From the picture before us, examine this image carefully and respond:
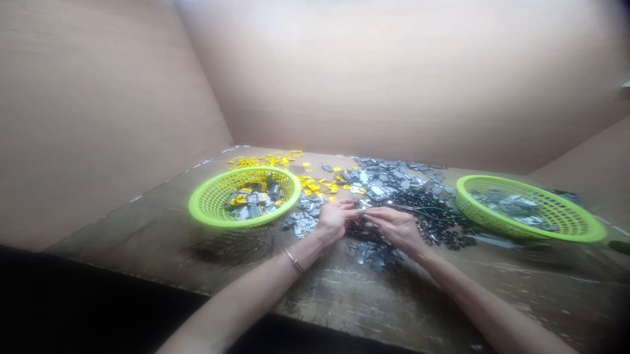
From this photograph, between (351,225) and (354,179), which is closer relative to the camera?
(351,225)

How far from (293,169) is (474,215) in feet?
1.69

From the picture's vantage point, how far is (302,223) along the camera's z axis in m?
0.35

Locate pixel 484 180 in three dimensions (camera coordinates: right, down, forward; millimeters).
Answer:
(478, 16, 446)

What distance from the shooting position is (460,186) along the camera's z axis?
1.243 ft

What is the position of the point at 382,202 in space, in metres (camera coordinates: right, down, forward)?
(0.169, 0.094, 0.411)

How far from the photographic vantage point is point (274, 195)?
0.41 m

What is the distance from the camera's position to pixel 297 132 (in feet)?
2.12

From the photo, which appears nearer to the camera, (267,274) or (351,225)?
(267,274)

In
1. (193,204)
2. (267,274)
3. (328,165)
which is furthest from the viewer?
(328,165)

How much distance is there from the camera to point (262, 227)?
34.5 cm

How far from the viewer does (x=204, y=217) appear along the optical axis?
0.908ft

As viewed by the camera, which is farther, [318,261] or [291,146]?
[291,146]

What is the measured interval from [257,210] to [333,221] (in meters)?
0.19

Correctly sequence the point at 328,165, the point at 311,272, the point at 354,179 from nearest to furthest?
the point at 311,272
the point at 354,179
the point at 328,165

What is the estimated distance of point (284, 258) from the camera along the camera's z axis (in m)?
0.23

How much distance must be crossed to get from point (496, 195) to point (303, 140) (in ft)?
2.17

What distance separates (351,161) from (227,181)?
439 millimetres

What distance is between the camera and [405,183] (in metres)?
0.46

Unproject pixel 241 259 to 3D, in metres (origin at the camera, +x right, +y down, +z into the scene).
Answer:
(-0.142, 0.204, 0.284)

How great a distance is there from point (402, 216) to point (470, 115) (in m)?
0.67

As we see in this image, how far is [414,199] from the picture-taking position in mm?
423

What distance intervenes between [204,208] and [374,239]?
364 mm
